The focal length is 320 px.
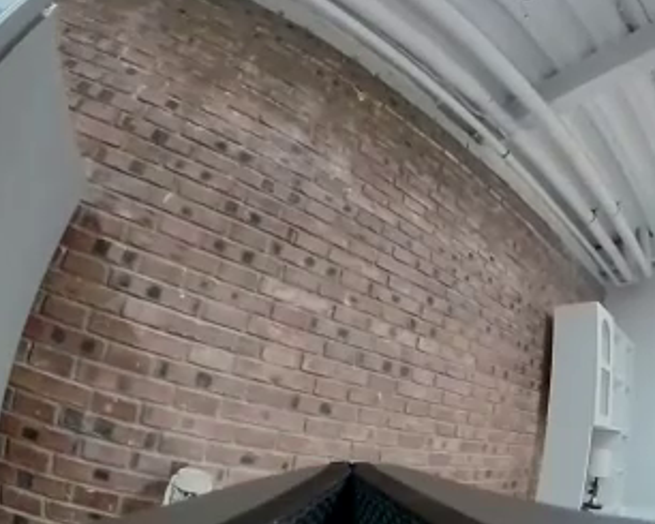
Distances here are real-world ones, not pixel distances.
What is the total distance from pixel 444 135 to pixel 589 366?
1332 mm

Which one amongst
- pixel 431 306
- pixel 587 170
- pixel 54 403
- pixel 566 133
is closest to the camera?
pixel 54 403

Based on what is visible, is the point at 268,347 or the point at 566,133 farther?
the point at 566,133

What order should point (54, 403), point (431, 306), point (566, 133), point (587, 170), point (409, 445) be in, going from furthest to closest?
point (587, 170) → point (566, 133) → point (431, 306) → point (409, 445) → point (54, 403)

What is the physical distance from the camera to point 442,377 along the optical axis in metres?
1.086

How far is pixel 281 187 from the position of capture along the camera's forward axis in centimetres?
96.2

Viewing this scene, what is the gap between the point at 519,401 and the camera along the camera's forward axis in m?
1.298

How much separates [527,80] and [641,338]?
2066 millimetres

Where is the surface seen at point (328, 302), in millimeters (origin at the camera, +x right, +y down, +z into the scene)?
(3, 118, 942)

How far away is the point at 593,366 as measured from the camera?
1.230 m

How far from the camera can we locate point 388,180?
3.902 feet

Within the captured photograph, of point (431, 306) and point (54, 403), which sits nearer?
point (54, 403)

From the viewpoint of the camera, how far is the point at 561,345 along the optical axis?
55.85 inches

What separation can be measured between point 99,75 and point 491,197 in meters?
1.661

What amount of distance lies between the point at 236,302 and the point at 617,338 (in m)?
2.136

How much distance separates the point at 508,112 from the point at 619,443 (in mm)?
2027

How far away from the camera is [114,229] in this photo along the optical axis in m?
0.713

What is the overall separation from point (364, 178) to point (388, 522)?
1128mm

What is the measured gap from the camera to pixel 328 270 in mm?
967

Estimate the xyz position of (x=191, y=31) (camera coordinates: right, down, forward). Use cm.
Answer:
(-44.9, -77.9, 95.0)

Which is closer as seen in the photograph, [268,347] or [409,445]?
[268,347]

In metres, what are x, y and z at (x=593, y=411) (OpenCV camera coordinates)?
(1.254, 0.664, 1.133)

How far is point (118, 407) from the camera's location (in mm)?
615
